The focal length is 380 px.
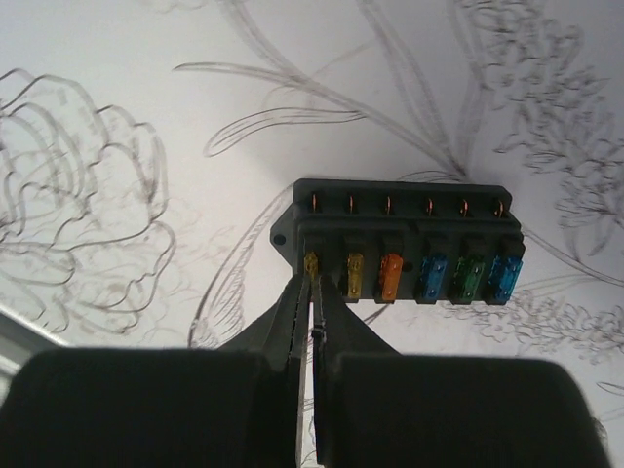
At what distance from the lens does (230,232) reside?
0.178 meters

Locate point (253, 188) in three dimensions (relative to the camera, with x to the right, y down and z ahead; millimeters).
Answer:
(-27, -21, 168)

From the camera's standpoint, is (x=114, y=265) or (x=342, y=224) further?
(x=114, y=265)

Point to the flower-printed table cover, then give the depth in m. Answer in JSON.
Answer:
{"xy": [118, 117], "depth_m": 0.151}

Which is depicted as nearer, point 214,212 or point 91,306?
point 214,212

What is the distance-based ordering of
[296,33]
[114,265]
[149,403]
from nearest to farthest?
[149,403]
[296,33]
[114,265]

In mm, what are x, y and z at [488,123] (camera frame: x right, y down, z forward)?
(72, -46, 157)

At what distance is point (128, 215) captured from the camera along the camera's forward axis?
0.172 meters

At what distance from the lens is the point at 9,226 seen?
17.3 cm

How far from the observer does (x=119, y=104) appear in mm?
149

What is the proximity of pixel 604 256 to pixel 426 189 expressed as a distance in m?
0.108

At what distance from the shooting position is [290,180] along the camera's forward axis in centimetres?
16.6

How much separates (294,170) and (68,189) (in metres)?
0.099

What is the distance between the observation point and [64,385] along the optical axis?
0.106 feet

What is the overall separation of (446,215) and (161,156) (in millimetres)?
120

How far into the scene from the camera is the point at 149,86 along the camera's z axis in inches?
5.75

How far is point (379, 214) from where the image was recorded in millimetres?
157

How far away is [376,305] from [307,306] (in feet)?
0.305
